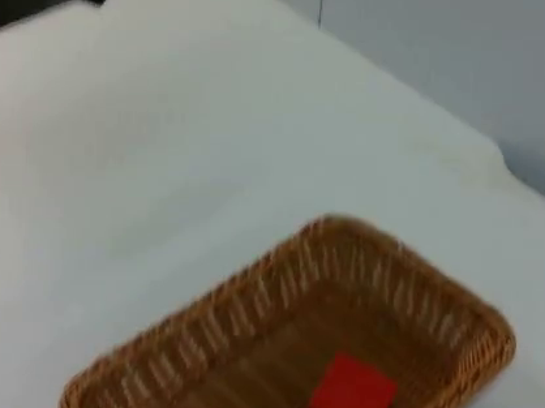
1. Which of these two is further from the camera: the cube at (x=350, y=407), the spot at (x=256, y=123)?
spot at (x=256, y=123)
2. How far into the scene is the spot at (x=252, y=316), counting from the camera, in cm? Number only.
62.7
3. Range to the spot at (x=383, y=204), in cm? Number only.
78.4
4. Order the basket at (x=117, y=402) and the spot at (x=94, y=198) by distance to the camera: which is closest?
basket at (x=117, y=402)
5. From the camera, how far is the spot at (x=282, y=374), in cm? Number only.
61.1
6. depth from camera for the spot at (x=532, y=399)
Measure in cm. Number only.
62.4
